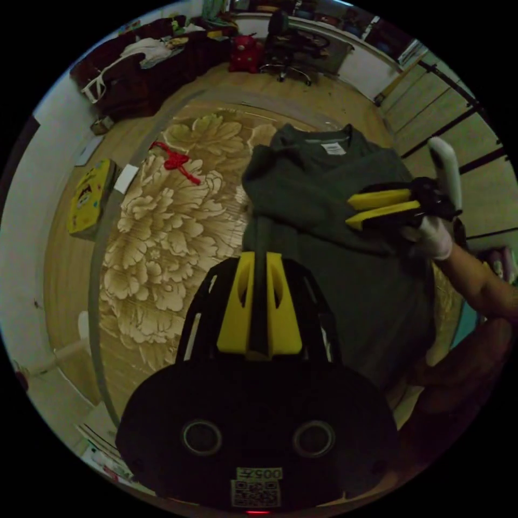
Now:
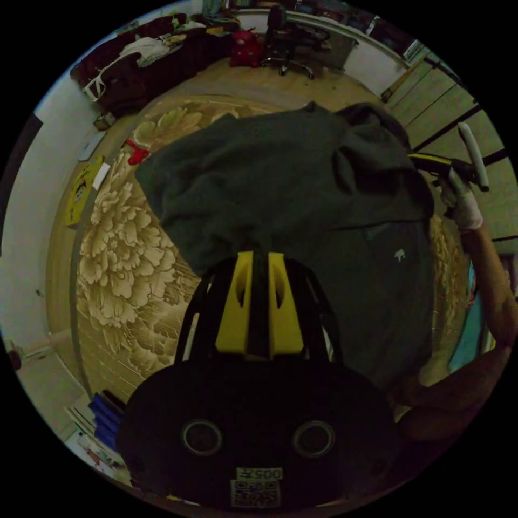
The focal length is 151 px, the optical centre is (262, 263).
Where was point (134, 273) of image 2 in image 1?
[185, 285]
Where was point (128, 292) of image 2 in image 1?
[178, 305]
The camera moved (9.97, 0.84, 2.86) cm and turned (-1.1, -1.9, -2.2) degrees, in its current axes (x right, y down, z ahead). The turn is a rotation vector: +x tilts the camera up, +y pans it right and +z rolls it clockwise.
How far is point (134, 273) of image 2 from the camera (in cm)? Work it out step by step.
Same point in image 1: (185, 285)
Lens distortion: too large to triangulate
Depth by eye ≈ 20.4 cm
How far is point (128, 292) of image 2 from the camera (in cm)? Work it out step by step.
Same point in image 1: (178, 305)
Lens distortion: too large to triangulate
Depth by eye ≈ 20.0 cm
